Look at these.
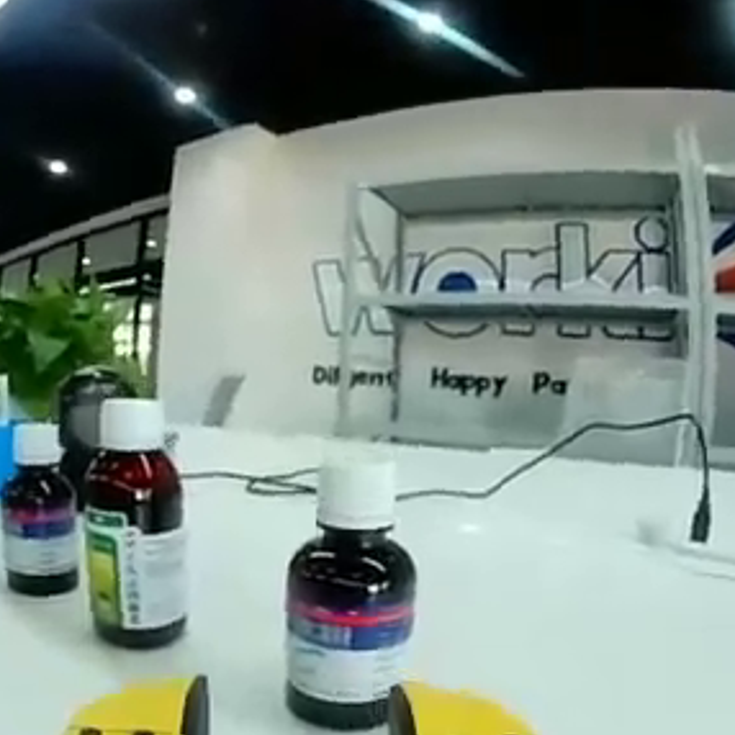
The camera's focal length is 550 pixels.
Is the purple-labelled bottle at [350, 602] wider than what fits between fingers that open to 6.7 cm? no
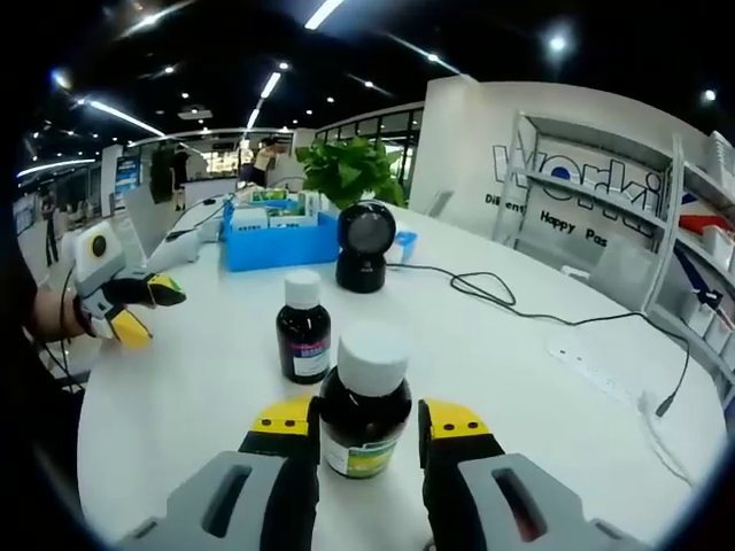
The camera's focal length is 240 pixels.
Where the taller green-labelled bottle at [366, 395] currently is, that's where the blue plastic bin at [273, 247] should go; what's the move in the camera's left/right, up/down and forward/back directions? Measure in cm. 18.3 to the right, 11.2 down, 31.4 back
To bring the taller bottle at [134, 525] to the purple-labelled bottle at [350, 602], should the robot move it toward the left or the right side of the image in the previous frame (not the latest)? right
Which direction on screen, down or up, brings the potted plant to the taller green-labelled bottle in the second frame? down
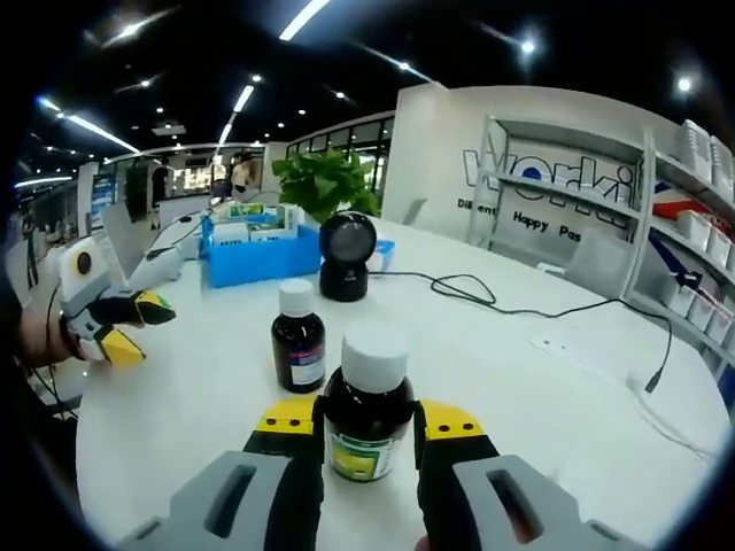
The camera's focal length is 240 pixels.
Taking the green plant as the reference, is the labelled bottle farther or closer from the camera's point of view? closer
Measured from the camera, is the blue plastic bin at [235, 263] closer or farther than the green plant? closer
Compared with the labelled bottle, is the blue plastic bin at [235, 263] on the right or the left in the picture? left
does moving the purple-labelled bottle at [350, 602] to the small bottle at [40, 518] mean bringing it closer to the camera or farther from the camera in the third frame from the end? farther
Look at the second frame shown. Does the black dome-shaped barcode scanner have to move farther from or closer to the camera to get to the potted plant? farther
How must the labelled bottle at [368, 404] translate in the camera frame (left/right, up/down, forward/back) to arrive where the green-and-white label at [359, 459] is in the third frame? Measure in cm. 0.6 to the left, 4.2 down, 0.8 forward
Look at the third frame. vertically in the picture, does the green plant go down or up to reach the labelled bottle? down
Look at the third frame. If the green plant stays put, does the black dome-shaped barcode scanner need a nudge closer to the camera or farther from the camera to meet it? farther
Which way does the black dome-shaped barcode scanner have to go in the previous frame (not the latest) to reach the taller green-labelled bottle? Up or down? down
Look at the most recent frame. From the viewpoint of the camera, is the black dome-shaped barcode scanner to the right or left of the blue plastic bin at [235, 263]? right
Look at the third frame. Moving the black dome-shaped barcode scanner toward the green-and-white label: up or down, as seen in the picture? down
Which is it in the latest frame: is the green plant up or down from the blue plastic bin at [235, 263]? up
